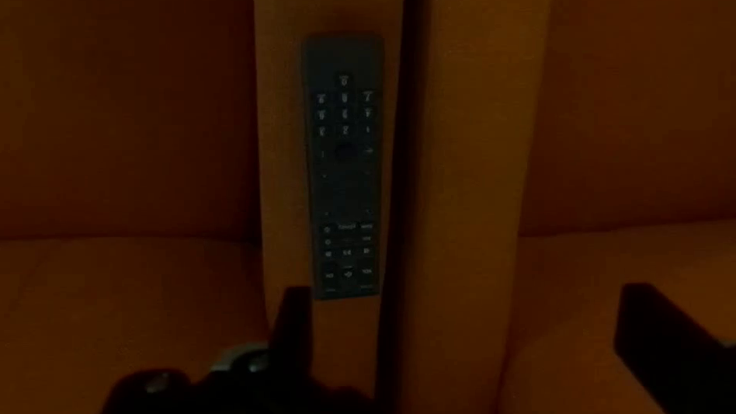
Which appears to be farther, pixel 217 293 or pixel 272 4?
pixel 217 293

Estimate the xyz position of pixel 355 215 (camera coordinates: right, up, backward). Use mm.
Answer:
(-9, -6, -376)

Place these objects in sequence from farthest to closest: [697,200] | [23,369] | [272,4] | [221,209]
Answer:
[697,200], [221,209], [23,369], [272,4]

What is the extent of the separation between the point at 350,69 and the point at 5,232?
40.2cm

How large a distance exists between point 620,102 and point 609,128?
0.028 meters

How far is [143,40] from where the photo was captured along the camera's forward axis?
0.504m

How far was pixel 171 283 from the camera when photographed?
0.476m

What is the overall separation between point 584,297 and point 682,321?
411mm

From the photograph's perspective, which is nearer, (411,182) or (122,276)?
(411,182)

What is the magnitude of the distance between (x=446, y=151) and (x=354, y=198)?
6.8 centimetres

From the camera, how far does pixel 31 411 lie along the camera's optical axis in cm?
36.1

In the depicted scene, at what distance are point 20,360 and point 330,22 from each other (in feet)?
1.016

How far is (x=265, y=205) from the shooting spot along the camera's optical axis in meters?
0.410

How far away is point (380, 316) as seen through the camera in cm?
46.4

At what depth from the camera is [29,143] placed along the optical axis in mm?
514

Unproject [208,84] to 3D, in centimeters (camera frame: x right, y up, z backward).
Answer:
(-14.6, 11.2, -52.6)

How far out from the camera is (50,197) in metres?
0.532

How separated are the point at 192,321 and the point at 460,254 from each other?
8.39 inches

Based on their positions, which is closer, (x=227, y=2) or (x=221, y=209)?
(x=227, y=2)

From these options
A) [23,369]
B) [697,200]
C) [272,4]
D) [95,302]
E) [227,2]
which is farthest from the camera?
[697,200]

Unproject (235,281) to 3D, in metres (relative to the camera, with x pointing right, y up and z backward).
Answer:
(-0.115, -0.065, -0.493)

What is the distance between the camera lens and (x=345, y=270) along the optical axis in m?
0.394

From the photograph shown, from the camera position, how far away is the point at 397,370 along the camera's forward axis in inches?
17.76
